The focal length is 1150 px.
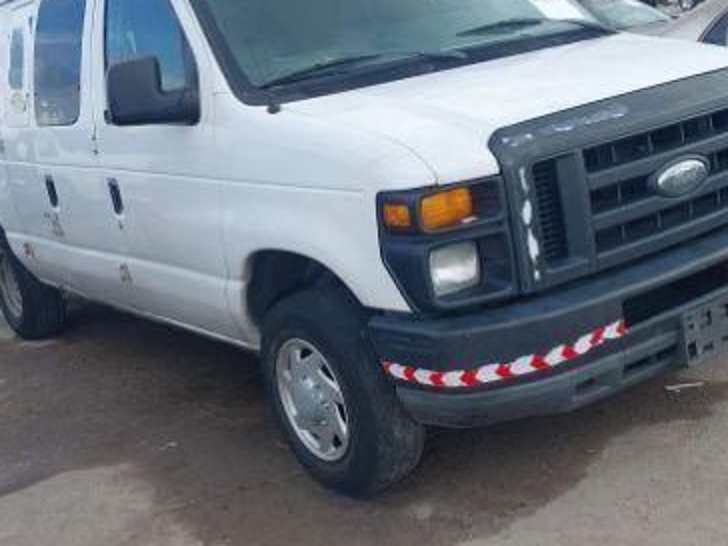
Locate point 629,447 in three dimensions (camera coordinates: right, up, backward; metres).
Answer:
(1.06, -0.69, -4.58)

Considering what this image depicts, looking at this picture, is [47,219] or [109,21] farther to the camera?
[47,219]

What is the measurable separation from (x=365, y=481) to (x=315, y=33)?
1.81 metres

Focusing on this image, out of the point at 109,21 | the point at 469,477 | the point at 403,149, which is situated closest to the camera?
the point at 403,149

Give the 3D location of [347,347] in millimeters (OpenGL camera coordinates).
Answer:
(-60, -263, -4091)

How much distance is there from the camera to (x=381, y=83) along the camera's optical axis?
14.5ft

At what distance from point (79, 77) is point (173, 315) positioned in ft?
4.26

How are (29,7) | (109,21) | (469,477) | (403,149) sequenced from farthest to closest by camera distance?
(29,7), (109,21), (469,477), (403,149)

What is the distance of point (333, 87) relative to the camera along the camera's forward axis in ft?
14.4

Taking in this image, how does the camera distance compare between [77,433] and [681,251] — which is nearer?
[681,251]

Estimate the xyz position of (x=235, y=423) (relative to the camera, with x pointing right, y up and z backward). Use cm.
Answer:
(-63, -73, -559)

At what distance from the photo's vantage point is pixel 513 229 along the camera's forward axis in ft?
12.3

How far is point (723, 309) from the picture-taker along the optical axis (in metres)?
4.20

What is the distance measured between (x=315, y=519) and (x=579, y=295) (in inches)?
54.2

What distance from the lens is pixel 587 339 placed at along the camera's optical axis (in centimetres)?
385

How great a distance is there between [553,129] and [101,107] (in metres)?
2.49

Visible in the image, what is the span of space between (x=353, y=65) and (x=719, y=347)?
177 centimetres

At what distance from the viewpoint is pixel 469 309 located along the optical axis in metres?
3.84

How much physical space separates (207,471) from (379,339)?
149cm

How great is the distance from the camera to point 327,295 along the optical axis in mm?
4234

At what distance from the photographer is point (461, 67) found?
456 cm

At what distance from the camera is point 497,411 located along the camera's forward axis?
12.6 feet
